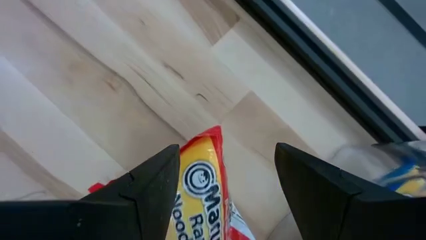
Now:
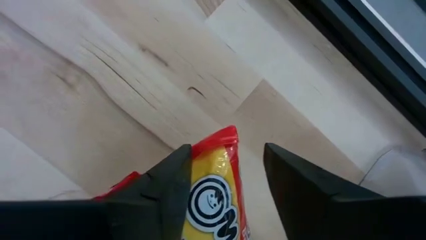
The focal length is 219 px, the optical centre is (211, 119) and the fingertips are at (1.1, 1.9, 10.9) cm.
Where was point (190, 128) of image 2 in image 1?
[196, 122]
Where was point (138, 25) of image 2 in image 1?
[163, 50]
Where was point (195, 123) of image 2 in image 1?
[199, 119]
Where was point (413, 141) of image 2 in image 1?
[363, 139]
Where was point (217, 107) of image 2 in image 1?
[216, 108]
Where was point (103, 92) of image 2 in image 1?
[136, 94]
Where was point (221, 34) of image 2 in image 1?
[221, 58]
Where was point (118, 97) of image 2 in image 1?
[147, 98]
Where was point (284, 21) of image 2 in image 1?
[266, 50]
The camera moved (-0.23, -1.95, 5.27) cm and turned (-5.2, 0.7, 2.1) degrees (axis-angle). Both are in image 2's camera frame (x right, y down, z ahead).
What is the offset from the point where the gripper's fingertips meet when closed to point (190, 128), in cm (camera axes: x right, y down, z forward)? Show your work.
Same point in image 1: (196, 122)
Lens distortion: small
Corrected for the turn = (196, 122) rotated by (5.2, -0.7, -2.1) degrees = (193, 103)
Shift in y = 103 − 128 = -25 px
Pixels from centre = 103 − 119 = -16 px
Depth = (focal length × move down − pixels from centre × move ahead) / shift = (219 × (-1.95) − (-16) × 5.27) / (-25) = (-427.05 − (-84.32)) / (-25) = -342.73 / (-25) = 13.7 cm
Right of the camera = (x − centre x) × depth / focal length = (190 − 211) × 13.7 / 219 = -1.3 cm
Down from the camera = (y − centre y) × depth / focal length = (128 − 119) × 13.7 / 219 = 0.6 cm
From the fingertips = (right, down, depth) − fingertips = (-1.3, 0.6, 13.7) − (1.1, 1.9, 10.9) = (-2.4, -1.3, 2.8) cm
Is that point where the fingertips would close? no
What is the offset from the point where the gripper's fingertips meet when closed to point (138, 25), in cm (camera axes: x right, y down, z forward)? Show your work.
Same point in image 1: (163, 50)
Lens distortion: small
Corrected for the turn = (163, 50) rotated by (5.2, -0.7, -2.1) degrees = (156, 29)
Shift in x = 156 − 138 = 18 px
Pixels from centre = 156 − 211 = -55 px
Depth = (focal length × move right − pixels from centre × move ahead) / shift = (219 × (-0.23) − (-55) × 5.27) / 18 = (-50.37 − (-289.85)) / 18 = 239.48 / 18 = 13.3 cm
Right of the camera = (x − centre x) × depth / focal length = (138 − 211) × 13.3 / 219 = -4.4 cm
Down from the camera = (y − centre y) × depth / focal length = (25 − 119) × 13.3 / 219 = -5.7 cm
From the fingertips = (right, down, depth) − fingertips = (-4.4, -5.7, 13.3) − (1.1, 1.9, 10.9) = (-5.5, -7.6, 2.4) cm
Is that point where the fingertips would close? no
